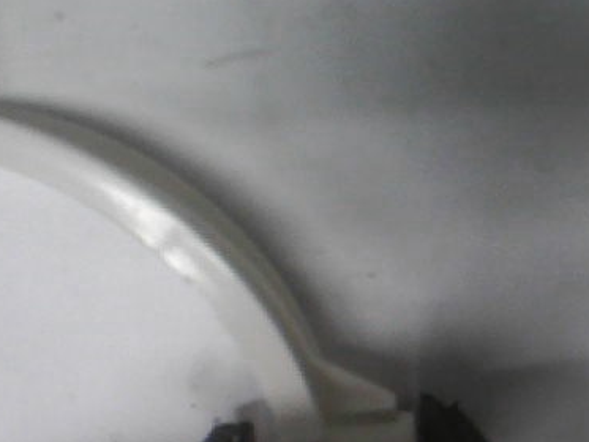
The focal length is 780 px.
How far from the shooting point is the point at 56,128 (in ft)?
0.381

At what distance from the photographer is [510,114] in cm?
11.9

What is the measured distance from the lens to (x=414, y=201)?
12.1cm

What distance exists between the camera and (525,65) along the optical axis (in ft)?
0.386

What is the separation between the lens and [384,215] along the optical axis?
12.2 centimetres

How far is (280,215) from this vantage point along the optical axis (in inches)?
4.87

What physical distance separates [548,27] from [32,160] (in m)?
0.077

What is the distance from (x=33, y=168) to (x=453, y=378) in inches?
2.80

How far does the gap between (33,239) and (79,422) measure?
3.2 centimetres

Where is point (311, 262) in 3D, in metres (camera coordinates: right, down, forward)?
(0.003, 0.007, 0.124)

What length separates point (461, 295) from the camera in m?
0.122

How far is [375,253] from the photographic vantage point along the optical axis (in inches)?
4.84

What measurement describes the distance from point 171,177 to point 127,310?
0.024 meters

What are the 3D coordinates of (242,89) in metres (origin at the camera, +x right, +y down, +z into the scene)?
(-0.008, -0.020, 0.122)

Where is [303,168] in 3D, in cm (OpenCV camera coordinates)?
(0.2, -0.8, 12.3)

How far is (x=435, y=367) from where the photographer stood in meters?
0.124

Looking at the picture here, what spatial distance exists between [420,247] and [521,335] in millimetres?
22

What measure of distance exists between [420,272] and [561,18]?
0.043m
